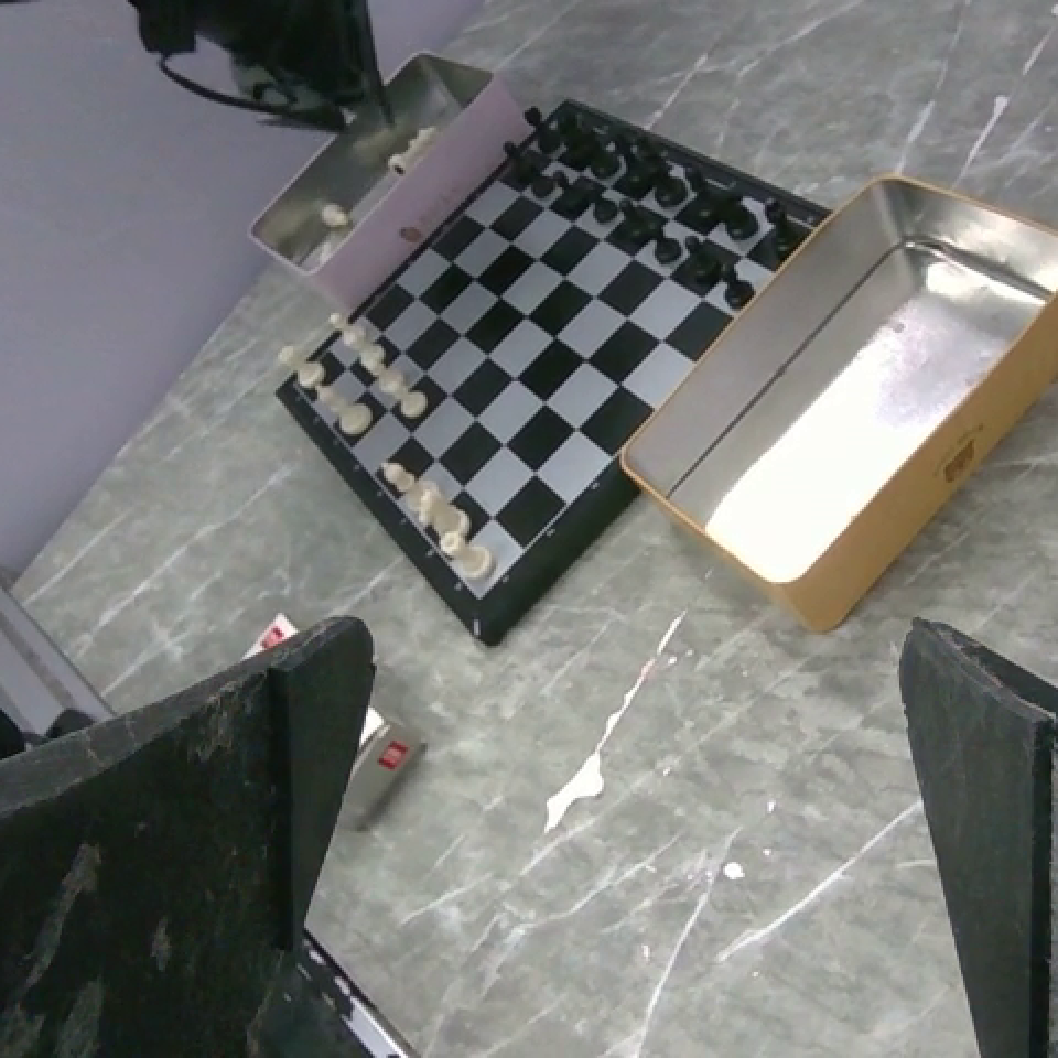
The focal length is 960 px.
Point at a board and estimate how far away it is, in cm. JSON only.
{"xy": [538, 325], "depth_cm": 55.1}
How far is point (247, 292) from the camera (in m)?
0.750
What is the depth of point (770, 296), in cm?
44.6
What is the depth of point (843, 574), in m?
0.381
